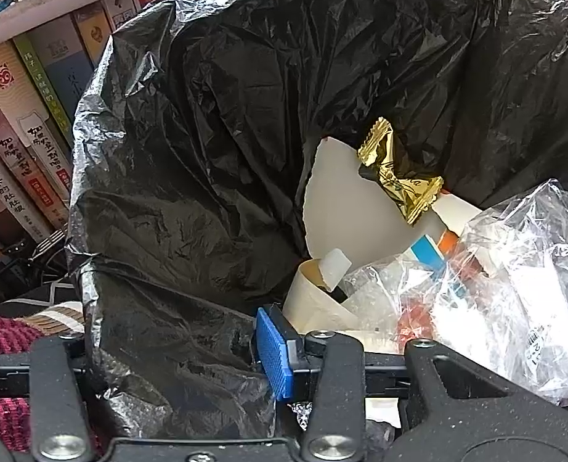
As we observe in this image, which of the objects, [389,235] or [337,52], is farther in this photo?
[389,235]

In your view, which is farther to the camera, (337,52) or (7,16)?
(337,52)

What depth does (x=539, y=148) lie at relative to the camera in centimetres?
25.1

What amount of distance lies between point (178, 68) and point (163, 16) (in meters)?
0.02

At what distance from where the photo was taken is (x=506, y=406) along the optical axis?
7.0cm

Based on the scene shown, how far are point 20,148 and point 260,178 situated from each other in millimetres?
152

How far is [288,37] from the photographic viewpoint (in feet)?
0.70

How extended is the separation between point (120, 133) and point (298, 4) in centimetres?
12.2

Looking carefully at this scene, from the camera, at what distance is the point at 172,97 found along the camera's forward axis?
165 mm

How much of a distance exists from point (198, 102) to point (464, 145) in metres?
0.19

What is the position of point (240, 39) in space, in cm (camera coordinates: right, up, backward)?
(-1.7, 8.2, -18.4)

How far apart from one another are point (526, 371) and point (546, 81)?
15.9cm

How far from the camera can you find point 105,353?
9.4 cm

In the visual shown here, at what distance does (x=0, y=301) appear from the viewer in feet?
1.02

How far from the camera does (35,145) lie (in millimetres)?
252

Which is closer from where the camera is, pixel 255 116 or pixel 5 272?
pixel 255 116

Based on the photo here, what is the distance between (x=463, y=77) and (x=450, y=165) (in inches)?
2.53

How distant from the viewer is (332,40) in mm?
241

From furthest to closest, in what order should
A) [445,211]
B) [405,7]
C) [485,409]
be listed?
[445,211] > [405,7] > [485,409]

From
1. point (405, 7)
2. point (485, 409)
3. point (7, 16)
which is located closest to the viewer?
point (485, 409)

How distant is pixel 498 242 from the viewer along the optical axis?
0.21 m

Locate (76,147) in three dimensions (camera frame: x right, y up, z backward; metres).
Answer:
(-0.058, 0.024, -0.119)

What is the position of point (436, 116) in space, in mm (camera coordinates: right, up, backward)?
(102, 72, -283)
